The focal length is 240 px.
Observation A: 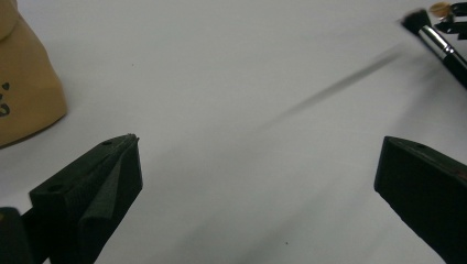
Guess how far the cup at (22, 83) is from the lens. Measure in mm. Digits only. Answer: 124
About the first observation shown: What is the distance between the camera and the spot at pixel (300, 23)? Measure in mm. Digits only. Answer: 262
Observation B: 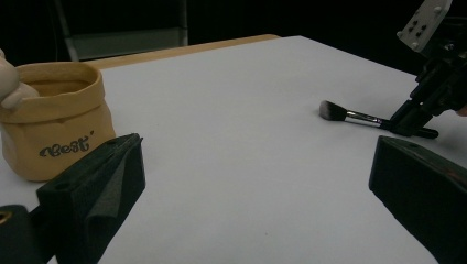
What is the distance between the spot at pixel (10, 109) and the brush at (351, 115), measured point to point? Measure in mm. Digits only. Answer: 347
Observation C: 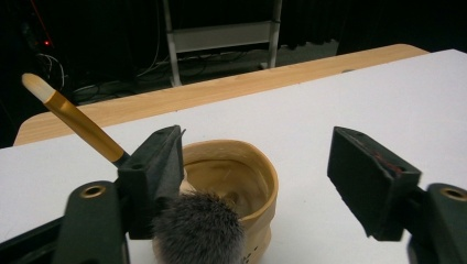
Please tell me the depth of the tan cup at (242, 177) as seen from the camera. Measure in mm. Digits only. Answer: 180
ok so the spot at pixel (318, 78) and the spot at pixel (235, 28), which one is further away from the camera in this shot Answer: spot at pixel (235, 28)
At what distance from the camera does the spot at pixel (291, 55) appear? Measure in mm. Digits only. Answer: 2198
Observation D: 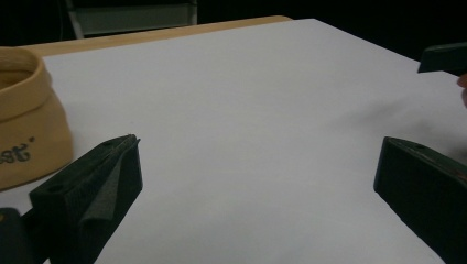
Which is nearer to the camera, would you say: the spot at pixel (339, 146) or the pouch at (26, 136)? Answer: pouch at (26, 136)
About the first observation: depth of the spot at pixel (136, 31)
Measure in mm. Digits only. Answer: 223
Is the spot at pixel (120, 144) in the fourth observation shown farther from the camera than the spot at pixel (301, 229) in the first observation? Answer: no
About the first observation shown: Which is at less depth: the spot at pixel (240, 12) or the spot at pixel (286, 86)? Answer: spot at pixel (286, 86)
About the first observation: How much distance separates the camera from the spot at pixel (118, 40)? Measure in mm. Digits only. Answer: 213
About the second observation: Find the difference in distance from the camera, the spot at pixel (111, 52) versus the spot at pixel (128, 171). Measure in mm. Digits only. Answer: 1474
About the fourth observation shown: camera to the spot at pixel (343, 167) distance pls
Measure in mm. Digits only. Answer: 226
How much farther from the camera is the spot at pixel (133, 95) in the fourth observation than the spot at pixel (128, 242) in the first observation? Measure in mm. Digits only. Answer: 157
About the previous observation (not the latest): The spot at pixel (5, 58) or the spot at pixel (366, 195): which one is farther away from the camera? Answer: spot at pixel (5, 58)
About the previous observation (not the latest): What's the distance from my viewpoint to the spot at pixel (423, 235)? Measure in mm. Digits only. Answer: 60
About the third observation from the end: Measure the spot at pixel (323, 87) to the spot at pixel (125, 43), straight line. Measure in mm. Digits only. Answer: 1548
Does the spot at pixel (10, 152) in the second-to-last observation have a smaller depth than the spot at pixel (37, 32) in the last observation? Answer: yes
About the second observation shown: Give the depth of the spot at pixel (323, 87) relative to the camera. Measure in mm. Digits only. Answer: 408
